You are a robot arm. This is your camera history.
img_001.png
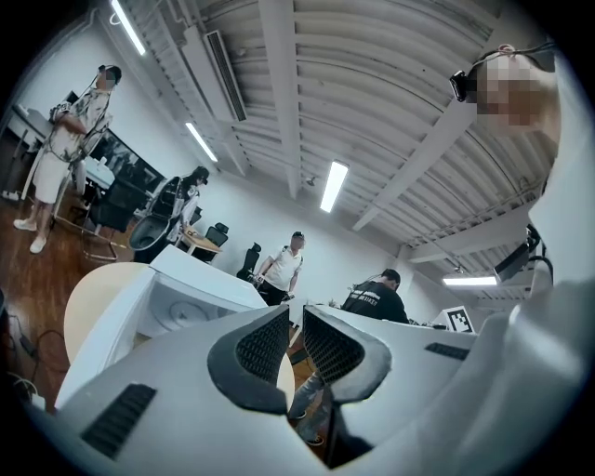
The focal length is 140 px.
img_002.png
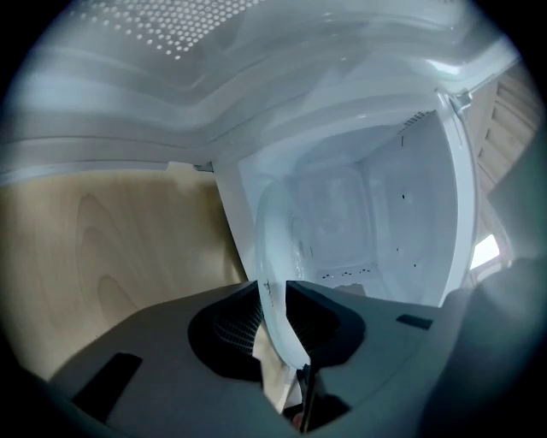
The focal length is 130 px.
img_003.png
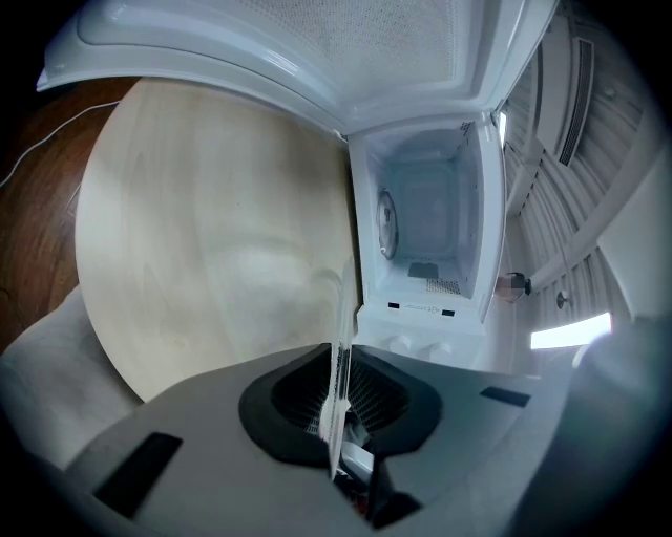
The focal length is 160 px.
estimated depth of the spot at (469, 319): 0.22 m
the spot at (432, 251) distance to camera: 0.46 m
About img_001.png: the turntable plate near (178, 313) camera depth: 0.42 m
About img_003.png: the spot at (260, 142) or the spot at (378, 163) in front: the spot at (260, 142)
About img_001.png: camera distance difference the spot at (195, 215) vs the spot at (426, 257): 0.65 m
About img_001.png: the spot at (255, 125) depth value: 2.17 m
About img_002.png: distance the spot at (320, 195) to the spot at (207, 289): 0.30 m
